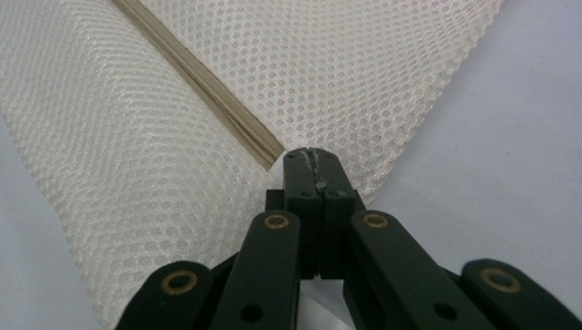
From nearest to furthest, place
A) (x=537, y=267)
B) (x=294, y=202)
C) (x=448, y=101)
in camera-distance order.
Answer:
1. (x=294, y=202)
2. (x=537, y=267)
3. (x=448, y=101)

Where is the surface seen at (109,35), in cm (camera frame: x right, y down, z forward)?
(-7.3, -5.2, 11.9)

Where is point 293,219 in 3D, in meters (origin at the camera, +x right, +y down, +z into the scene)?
(0.001, 0.012, 0.066)

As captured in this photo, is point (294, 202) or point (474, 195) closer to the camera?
point (294, 202)

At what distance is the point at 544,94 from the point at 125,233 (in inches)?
6.15

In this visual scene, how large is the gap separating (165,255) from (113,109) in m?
0.06

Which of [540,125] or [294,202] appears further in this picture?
[540,125]

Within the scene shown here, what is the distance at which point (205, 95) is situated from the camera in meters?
0.11

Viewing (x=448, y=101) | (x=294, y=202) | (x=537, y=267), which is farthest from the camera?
(x=448, y=101)

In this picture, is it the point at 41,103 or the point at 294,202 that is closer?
the point at 294,202

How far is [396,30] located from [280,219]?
0.09 metres

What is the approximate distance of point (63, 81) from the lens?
0.11 m

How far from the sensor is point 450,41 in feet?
0.36

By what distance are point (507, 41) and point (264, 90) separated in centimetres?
10.5

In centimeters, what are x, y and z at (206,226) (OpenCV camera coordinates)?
(-2.4, 1.8, 8.7)

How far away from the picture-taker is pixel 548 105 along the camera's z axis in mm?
113

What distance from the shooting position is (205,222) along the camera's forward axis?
0.09m

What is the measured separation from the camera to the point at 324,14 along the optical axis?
133 mm

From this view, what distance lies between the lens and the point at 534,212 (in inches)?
3.95

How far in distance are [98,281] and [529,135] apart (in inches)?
6.00

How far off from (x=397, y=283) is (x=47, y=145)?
120 mm

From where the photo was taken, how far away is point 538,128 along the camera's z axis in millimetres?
110

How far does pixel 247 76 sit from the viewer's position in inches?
4.31
